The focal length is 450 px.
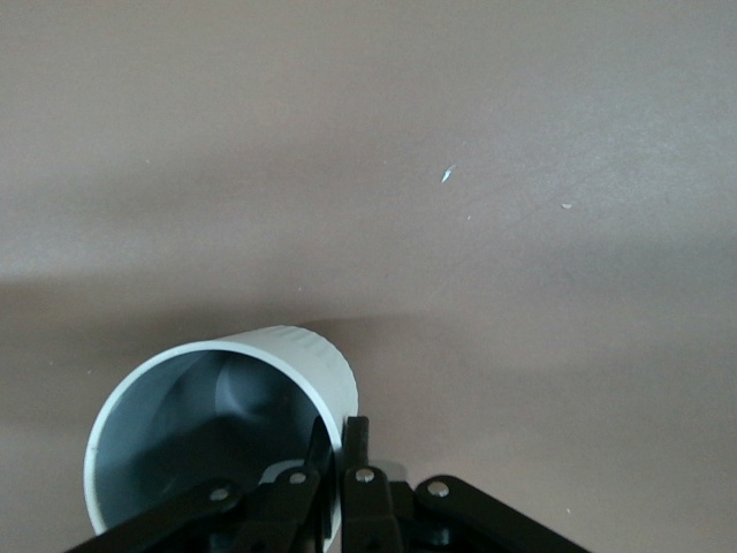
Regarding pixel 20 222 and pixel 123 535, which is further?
pixel 20 222

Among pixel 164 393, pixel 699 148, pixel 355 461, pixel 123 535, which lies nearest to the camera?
pixel 123 535

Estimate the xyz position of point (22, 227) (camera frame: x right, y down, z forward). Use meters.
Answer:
(-0.209, -0.030, 0.264)

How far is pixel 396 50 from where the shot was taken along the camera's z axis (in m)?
0.24

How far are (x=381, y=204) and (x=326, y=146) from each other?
0.145ft

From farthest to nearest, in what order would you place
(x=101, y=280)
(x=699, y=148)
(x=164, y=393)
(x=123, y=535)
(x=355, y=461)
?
1. (x=101, y=280)
2. (x=699, y=148)
3. (x=164, y=393)
4. (x=355, y=461)
5. (x=123, y=535)

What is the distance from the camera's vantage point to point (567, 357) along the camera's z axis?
0.24m

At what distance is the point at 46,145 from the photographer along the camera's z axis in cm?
26.0

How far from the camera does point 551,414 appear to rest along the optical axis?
0.25 metres

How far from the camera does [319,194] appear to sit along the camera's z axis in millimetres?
248

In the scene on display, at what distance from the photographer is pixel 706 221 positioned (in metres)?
0.23

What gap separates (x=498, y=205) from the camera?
0.793ft

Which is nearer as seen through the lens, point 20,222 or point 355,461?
point 355,461

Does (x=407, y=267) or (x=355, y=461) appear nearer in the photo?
(x=355, y=461)

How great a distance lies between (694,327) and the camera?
0.24 metres

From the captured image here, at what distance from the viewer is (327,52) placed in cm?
24.3

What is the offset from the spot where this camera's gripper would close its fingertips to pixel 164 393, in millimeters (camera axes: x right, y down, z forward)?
(-70, -15, 9)

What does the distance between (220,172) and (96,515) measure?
177 millimetres

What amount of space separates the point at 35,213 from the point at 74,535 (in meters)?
0.20

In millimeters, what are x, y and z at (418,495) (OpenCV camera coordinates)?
(12, 53, 108)

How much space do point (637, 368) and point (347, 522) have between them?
210 mm

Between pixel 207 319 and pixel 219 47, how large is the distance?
15.4cm

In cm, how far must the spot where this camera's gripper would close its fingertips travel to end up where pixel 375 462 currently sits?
10.2

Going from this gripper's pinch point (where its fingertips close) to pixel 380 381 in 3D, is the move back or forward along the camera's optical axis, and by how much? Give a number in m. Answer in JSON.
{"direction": "forward", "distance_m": 0.089}

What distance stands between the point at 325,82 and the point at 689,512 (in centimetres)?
30.9

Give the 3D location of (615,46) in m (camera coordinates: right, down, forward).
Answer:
(0.128, -0.122, 0.232)

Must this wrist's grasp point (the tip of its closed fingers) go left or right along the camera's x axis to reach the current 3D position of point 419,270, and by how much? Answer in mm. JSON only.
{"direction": "right", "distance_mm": 38}
